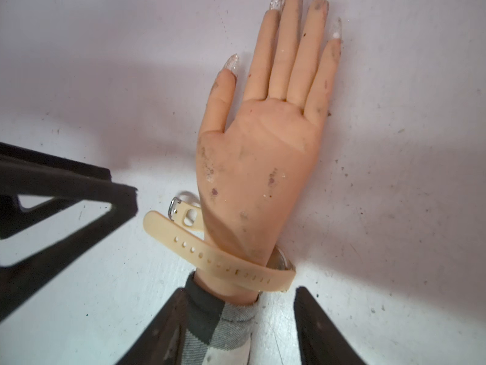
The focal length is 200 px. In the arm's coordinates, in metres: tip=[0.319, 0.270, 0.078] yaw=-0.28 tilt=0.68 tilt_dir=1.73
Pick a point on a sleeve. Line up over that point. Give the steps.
Sleeve: pixel (215, 329)
Spot straight below the gripper: (259, 283)
Error right in the image ≈ -0.029 m
Error up in the image ≈ -0.029 m
Image right, in the arm's axes = (cos(yaw), sin(yaw)) = (cos(-0.28), sin(-0.28)) = (0.961, -0.276)
Image up, in the arm's axes = (-sin(yaw), cos(yaw)) = (0.276, 0.961)
Move = error right · image right + error up · image up = -0.029 · (0.961, -0.276) + (-0.029) · (0.276, 0.961) = (-0.036, -0.020) m
New position = tip + move = (0.319, 0.270) + (-0.036, -0.020) = (0.283, 0.250) m
Distance to move = √((-0.036)² + (-0.020)²) = 0.041 m
Lined up before moving (within 0.02 m)? 0.041 ≥ 0.02, so no
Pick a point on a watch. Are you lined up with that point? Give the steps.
Watch: pixel (215, 259)
Spot straight below the gripper: (259, 283)
Error right in the image ≈ -0.024 m
Error up in the image ≈ 0.013 m
Image right, in the arm's axes = (cos(yaw), sin(yaw)) = (cos(-0.28), sin(-0.28)) = (0.961, -0.276)
Image up, in the arm's axes = (-sin(yaw), cos(yaw)) = (0.276, 0.961)
Move = error right · image right + error up · image up = -0.024 · (0.961, -0.276) + 0.013 · (0.276, 0.961) = (-0.019, 0.019) m
New position = tip + move = (0.319, 0.270) + (-0.019, 0.019) = (0.300, 0.289) m
Distance to move = √((-0.019)² + 0.019²) = 0.027 m
Lined up (within 0.02 m)? 0.027 ≥ 0.02, so no
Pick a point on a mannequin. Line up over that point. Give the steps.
Mannequin: pixel (256, 158)
Spot straight below the gripper: (259, 283)
Error right in the image ≈ -0.004 m
Error up in the image ≈ 0.069 m
Image right, in the arm's axes = (cos(yaw), sin(yaw)) = (cos(-0.28), sin(-0.28)) = (0.961, -0.276)
Image up, in the arm's axes = (-sin(yaw), cos(yaw)) = (0.276, 0.961)
Move = error right · image right + error up · image up = -0.004 · (0.961, -0.276) + 0.069 · (0.276, 0.961) = (0.015, 0.067) m
New position = tip + move = (0.319, 0.270) + (0.015, 0.067) = (0.334, 0.337) m
Distance to move = √(0.015² + 0.067²) = 0.069 m
Lined up before moving (within 0.02 m)? 0.069 ≥ 0.02, so no
